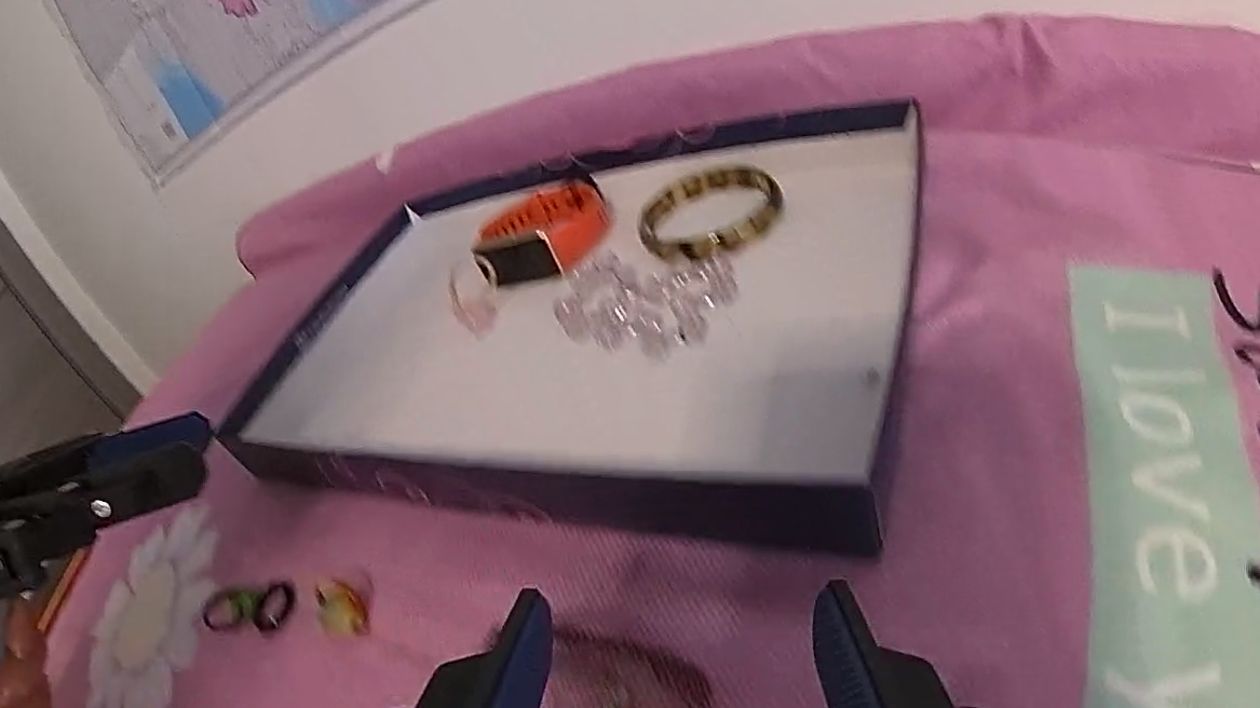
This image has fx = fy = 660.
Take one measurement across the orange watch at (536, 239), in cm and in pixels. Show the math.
Real size ≈ 6.5 cm
Opposite edges: (483, 275), (603, 197)
Size in pixels = √((603 - 483)² + (275 - 197)²) = 143 px
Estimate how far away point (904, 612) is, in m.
0.138
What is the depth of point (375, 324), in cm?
32.8
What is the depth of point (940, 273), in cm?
20.4
